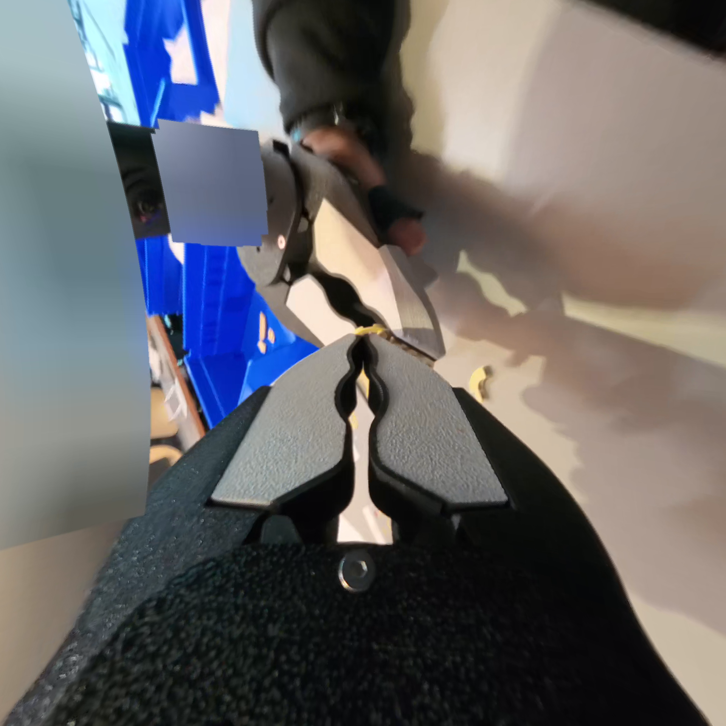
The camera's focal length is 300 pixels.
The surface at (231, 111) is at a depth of 43 cm.
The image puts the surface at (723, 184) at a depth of 13 cm.
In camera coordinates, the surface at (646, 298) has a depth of 15 cm.
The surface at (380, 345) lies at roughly 12 cm from the camera.
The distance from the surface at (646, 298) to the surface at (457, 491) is 16 cm.
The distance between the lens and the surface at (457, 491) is 7 cm.
